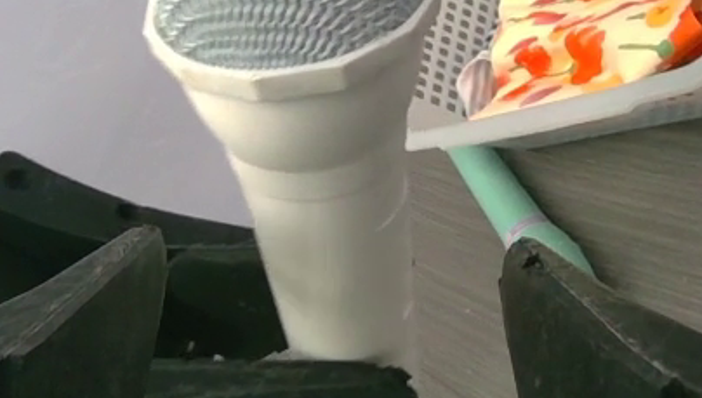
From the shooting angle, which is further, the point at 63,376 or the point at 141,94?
the point at 141,94

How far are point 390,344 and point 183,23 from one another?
3.62 inches

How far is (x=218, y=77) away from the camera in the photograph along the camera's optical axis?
118 mm

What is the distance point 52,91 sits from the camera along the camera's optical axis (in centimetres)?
71.4

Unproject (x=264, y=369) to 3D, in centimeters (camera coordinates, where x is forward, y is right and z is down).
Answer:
(17.6, -2.0, 3.9)

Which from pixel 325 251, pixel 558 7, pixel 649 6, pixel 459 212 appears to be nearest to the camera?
pixel 325 251

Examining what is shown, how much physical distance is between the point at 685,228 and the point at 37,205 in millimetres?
374

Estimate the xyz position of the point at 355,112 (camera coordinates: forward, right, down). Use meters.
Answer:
(0.127, 0.001, -0.015)

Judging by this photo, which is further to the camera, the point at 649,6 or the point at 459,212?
the point at 459,212

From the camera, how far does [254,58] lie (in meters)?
0.118

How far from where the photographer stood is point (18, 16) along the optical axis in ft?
2.242

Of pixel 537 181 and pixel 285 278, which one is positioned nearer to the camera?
pixel 285 278

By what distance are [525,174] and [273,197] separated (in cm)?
44.6

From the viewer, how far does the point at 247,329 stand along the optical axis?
0.743ft

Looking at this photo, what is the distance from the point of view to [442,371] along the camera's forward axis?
1.840 ft

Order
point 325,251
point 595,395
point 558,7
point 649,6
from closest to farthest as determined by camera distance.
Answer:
point 595,395
point 325,251
point 649,6
point 558,7

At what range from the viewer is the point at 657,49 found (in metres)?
0.402

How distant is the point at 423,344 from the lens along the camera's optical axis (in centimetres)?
58.7

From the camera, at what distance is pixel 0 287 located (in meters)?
0.198

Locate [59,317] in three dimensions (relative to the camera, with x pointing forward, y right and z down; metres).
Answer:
(0.101, -0.039, 0.016)

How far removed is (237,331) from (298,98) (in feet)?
0.399

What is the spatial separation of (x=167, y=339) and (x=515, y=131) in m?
0.271

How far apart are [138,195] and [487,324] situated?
407mm
